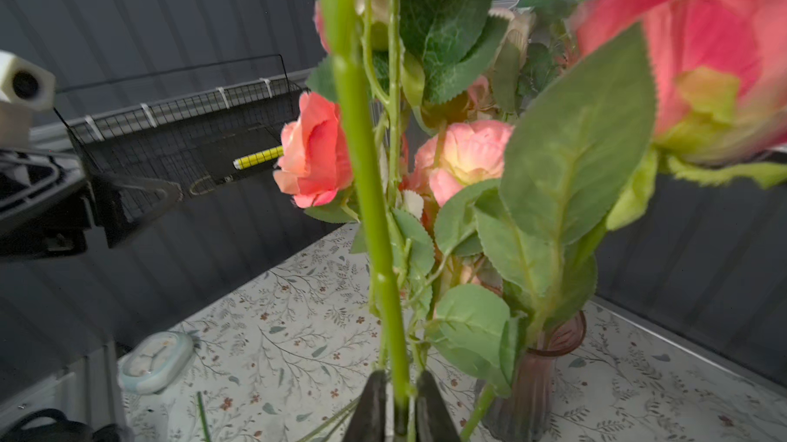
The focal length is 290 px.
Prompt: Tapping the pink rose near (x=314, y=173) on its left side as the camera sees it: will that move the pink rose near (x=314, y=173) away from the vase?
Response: no

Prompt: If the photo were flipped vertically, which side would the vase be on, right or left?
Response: right

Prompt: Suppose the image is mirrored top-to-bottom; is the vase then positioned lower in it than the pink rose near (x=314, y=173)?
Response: no

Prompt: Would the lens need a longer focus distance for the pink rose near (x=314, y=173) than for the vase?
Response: no

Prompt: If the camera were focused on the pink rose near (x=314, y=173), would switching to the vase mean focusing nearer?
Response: no

